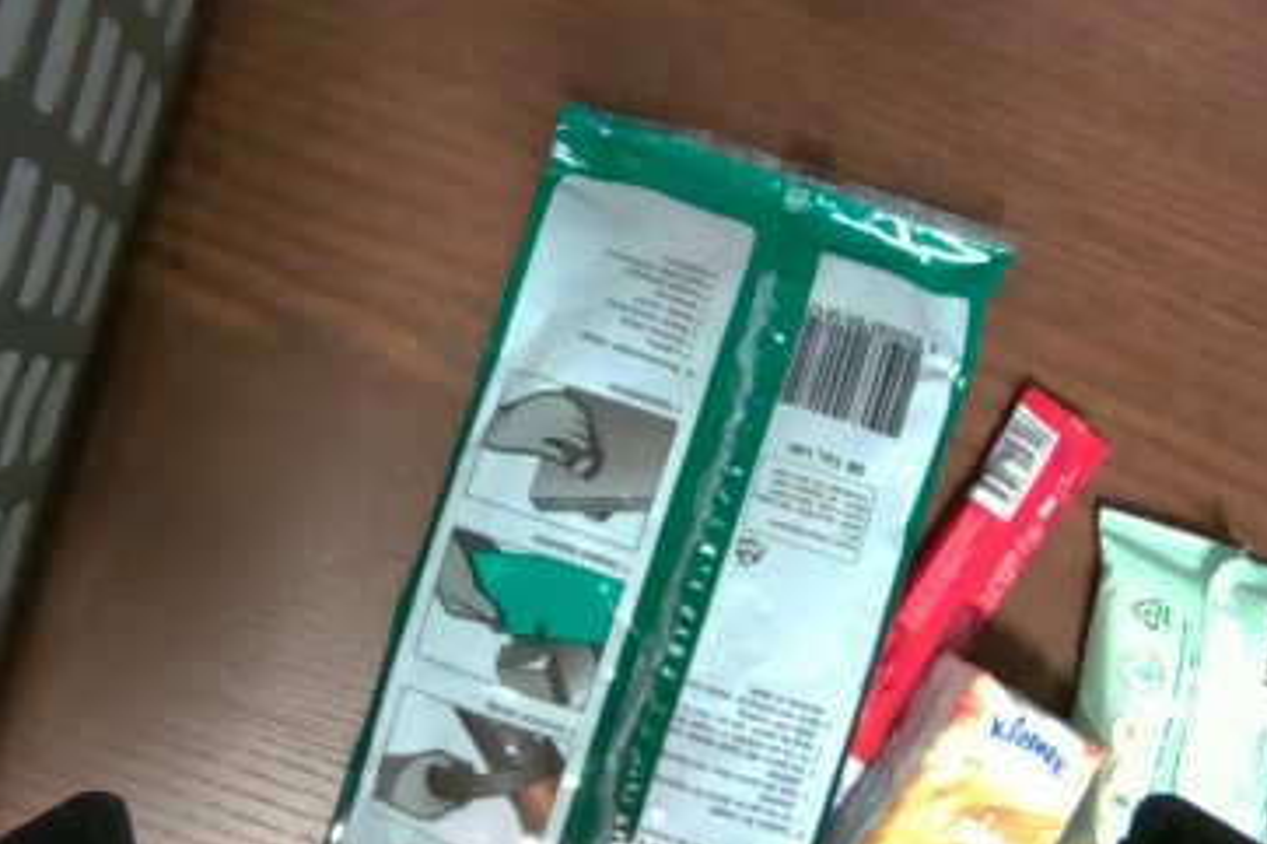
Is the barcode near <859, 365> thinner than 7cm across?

yes

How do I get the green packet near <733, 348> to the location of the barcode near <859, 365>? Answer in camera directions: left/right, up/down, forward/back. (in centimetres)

right by 3.6cm / down by 0.5cm / forward by 0.2cm

